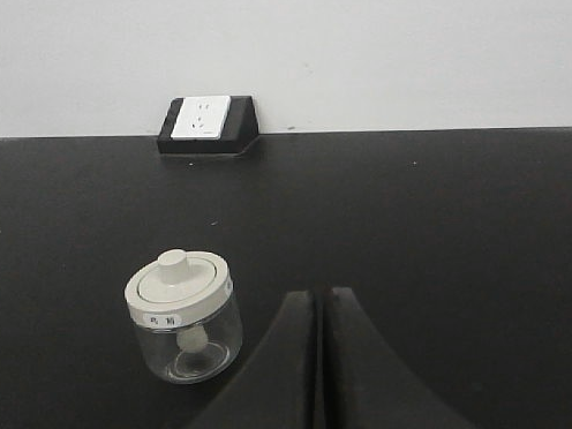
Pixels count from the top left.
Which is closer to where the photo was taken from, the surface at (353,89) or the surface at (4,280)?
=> The surface at (4,280)
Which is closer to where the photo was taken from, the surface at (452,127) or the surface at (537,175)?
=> The surface at (537,175)
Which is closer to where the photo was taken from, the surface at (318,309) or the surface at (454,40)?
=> The surface at (318,309)
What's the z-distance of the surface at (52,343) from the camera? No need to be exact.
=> 548 millimetres
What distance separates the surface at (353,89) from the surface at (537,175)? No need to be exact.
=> 318 millimetres
